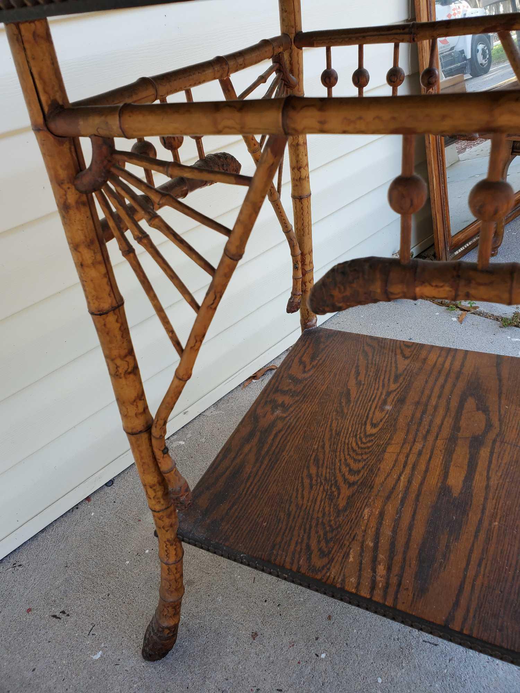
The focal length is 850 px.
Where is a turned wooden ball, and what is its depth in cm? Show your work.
Pixel: (491, 199)
Edge pixels: (469, 208), (513, 191)
Span in the image = sqrt((513 - 469)^2 + (208 - 191)^2) = 47 px
Actual span: about 3.6 cm
Depth = focal length * actual span / span in the image = 850 * 3.6 / 47 = 65.1 cm
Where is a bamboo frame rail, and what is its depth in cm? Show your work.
Pixel: (189, 75)
Edge pixels: (72, 104), (289, 44)
Span in the image = sqrt((289 - 72)^2 + (104 - 44)^2) = 225 px
Actual span: about 24.9 cm
Depth = focal length * actual span / span in the image = 850 * 24.9 / 225 = 94.1 cm
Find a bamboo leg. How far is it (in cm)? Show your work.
Pixel: (102, 310)
Edge pixels: (29, 24), (170, 645)
Span in the image = sqrt((170 - 29)^2 + (645 - 24)^2) = 637 px
Actual span: about 63.8 cm
Depth = focal length * actual span / span in the image = 850 * 63.8 / 637 = 85.1 cm
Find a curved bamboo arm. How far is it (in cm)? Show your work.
Pixel: (210, 309)
Edge pixels: (171, 497), (274, 137)
Span in the image = sqrt((274 - 171)^2 + (497 - 137)^2) = 374 px
Actual span: about 35.5 cm
Depth = focal length * actual span / span in the image = 850 * 35.5 / 374 = 80.7 cm
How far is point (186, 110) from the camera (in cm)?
74.1
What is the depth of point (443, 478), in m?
1.006
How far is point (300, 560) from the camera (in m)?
0.914
